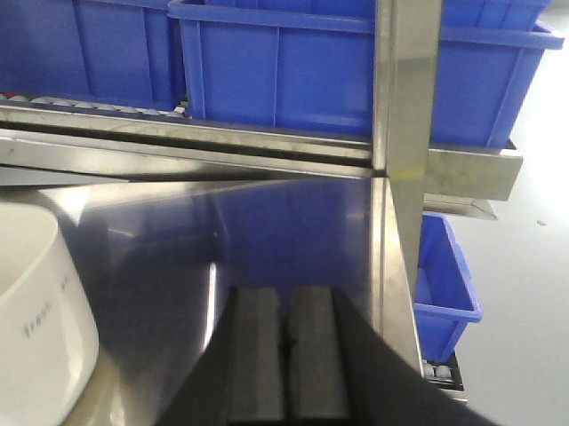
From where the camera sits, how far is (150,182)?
1.905 feet

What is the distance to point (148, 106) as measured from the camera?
0.679 metres

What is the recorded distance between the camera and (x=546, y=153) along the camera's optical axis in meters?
1.964

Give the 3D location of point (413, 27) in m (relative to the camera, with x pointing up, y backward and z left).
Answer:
(0.174, -0.450, -0.134)

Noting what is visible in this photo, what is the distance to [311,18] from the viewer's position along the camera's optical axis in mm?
518

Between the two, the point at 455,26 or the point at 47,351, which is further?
the point at 455,26

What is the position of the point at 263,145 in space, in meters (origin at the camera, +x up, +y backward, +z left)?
(0.071, -0.592, 0.025)

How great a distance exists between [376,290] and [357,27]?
0.309 m

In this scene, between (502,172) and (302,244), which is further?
(502,172)

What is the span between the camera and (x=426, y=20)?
444 millimetres

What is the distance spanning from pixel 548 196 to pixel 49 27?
1751 millimetres

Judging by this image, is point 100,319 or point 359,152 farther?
point 359,152

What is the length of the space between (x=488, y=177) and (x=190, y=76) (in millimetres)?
416

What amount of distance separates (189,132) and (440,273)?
74.7 cm

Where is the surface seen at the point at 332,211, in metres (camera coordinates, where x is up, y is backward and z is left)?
(-0.015, -0.490, -0.056)

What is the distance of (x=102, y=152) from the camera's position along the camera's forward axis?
0.580 metres

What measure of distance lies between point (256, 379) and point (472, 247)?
157.4cm

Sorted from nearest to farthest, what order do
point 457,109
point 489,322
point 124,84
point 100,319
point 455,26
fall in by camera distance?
point 100,319
point 455,26
point 457,109
point 124,84
point 489,322

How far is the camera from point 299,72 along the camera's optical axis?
56.5 cm

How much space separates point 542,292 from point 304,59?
1.159 meters

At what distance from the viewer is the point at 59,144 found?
1.906 ft

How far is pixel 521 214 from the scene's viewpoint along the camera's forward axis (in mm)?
1632

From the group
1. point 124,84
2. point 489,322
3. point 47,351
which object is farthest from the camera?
point 489,322
